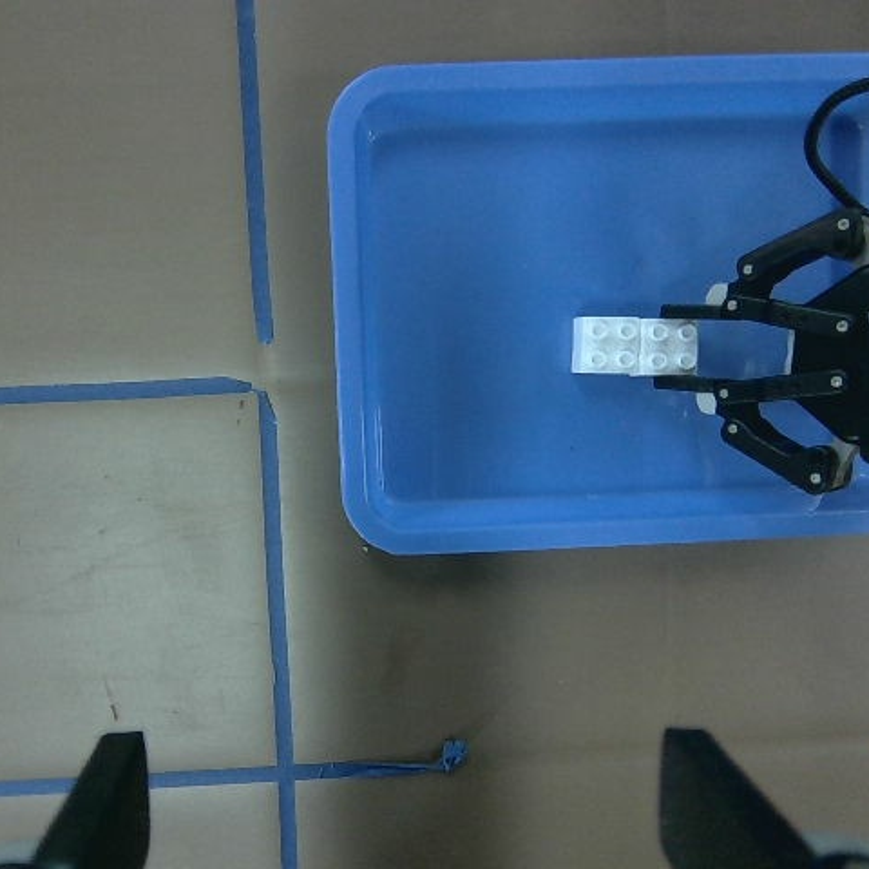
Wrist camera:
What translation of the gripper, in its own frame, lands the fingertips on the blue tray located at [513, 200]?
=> 83 millimeters right, 157 millimeters up, 343 millimeters forward
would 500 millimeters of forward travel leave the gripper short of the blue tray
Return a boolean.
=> False
